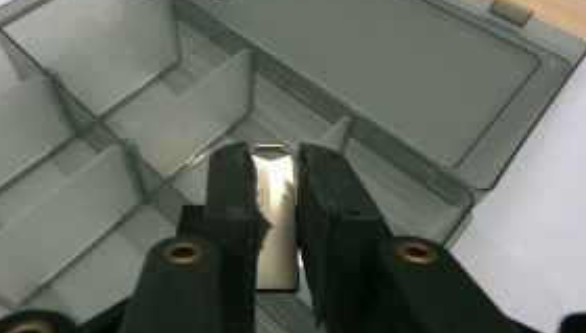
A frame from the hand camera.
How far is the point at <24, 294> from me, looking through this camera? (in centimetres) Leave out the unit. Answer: 15.1
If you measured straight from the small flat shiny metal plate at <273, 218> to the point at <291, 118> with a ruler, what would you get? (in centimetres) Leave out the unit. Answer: 12.0
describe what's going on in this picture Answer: a black two-fingered gripper is holding a small shiny silver object above a clear grey plastic box with compartments. the box's lid is open, and it's sitting on a pale surface with a bit of a wooden-looking one in the top corner.
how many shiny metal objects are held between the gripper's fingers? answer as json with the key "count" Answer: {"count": 1}
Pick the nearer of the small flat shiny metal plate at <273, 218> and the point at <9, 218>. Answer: small flat shiny metal plate at <273, 218>
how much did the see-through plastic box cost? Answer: can't tell its price from the photo.
